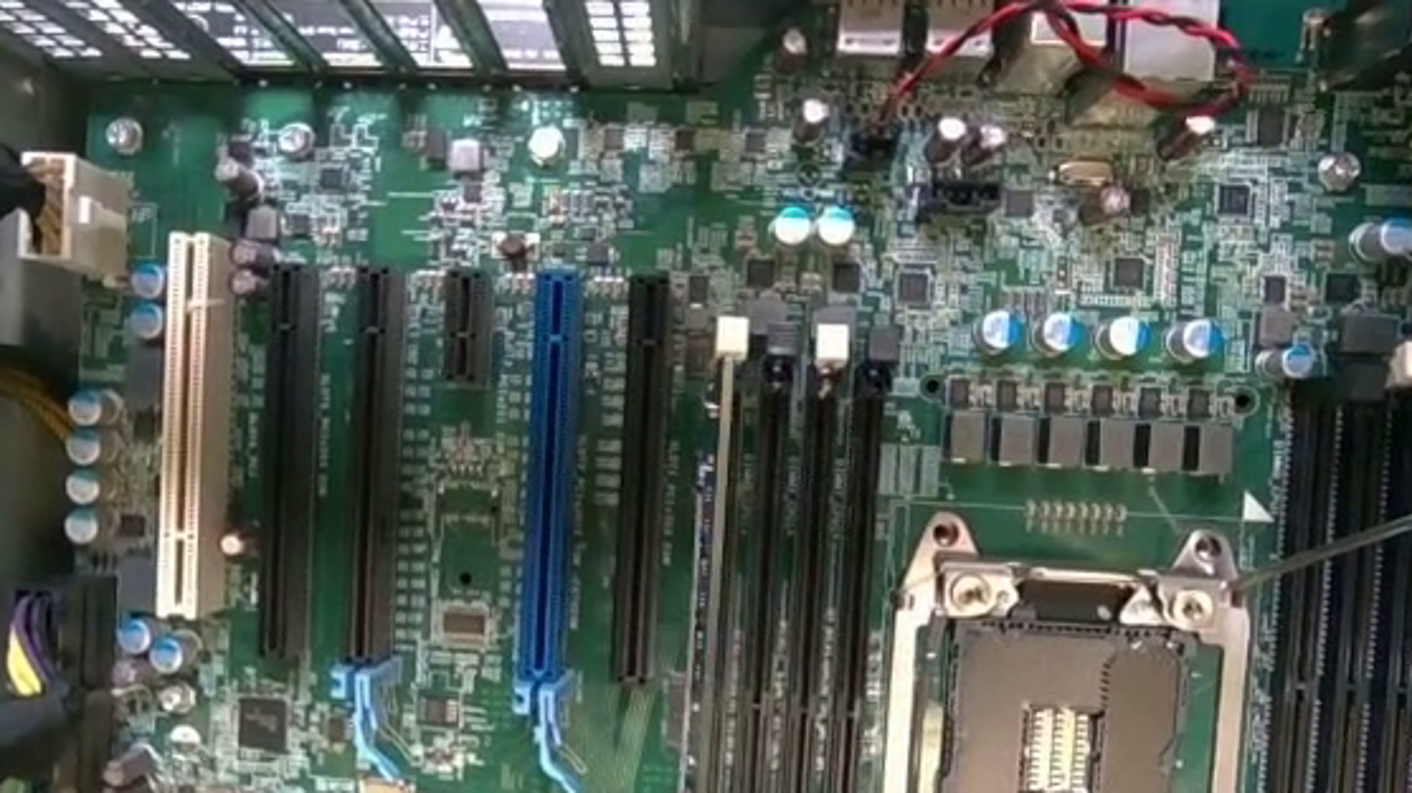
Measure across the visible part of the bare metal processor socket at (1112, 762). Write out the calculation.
Actual size ≈ 7.8 cm
Endpoints: (883, 748), (1240, 771)
Apparent size = √((1240 - 883)² + (771 - 748)²) = 358 px
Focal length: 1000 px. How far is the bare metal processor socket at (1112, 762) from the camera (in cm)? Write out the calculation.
Depth = focal length · actual size / apparent size = 1000 · 7.8 / 358 = 21.8 cm
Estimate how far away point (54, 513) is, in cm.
23.7
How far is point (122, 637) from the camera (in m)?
0.231
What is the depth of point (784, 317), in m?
0.219
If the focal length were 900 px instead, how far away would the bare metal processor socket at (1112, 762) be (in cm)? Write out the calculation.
Depth = focal length · actual size / apparent size = 900 · 7.8 / 358 = 19.6 cm
